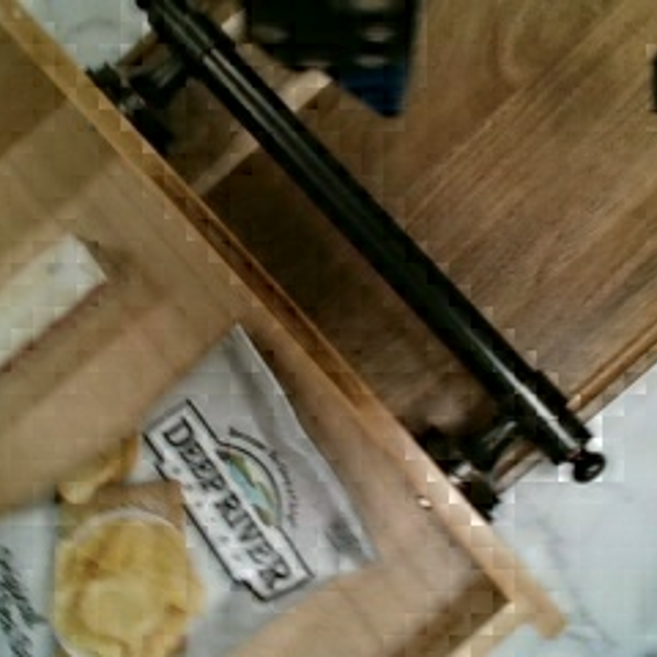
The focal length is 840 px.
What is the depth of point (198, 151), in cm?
45.7
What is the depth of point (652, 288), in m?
0.427
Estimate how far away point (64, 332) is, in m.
0.435
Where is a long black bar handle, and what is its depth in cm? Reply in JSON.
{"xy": [529, 398], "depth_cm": 35.6}
